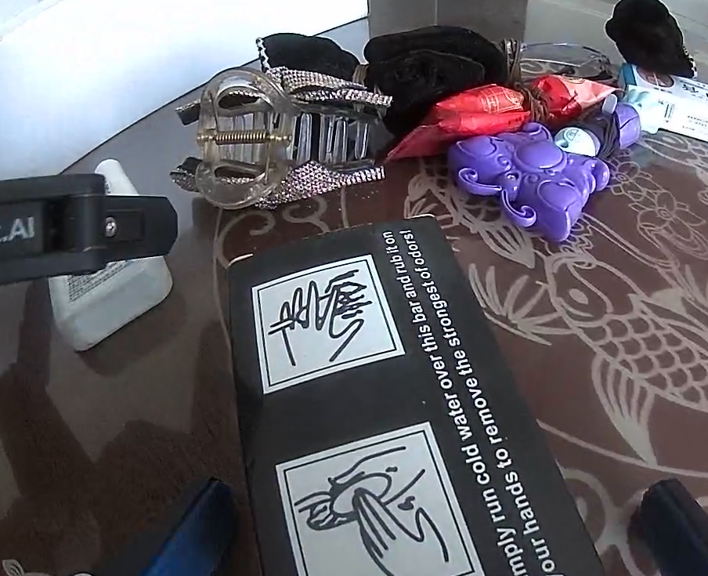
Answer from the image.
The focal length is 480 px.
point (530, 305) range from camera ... 14.2 centimeters
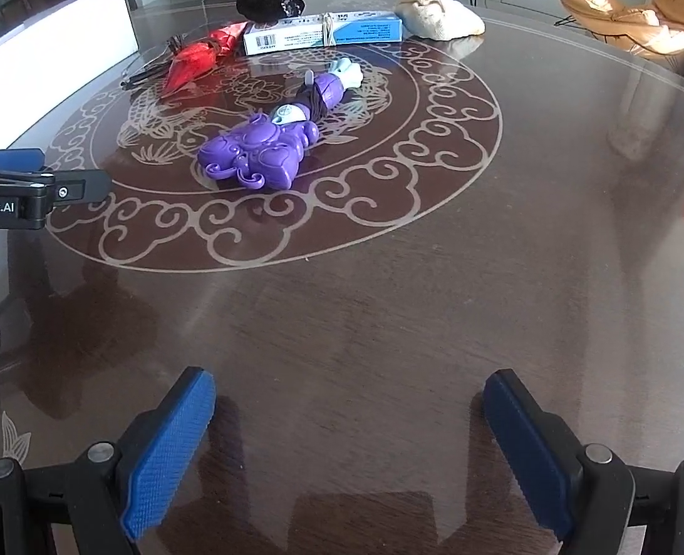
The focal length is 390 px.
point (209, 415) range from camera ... 10.9 centimeters
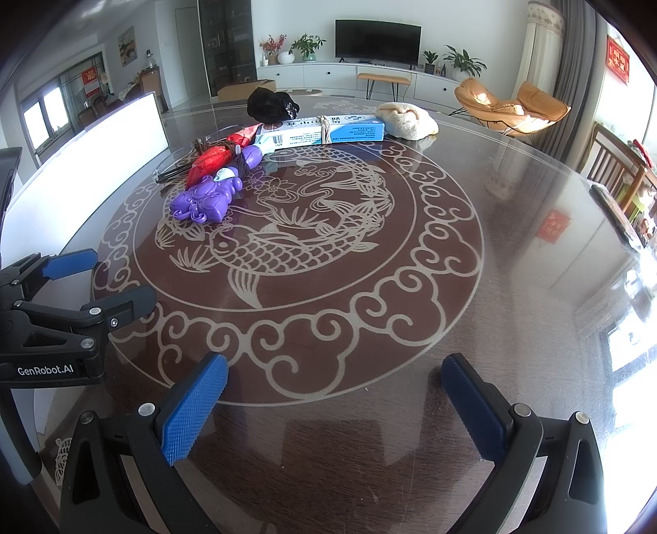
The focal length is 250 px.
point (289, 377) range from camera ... 10.9 centimeters
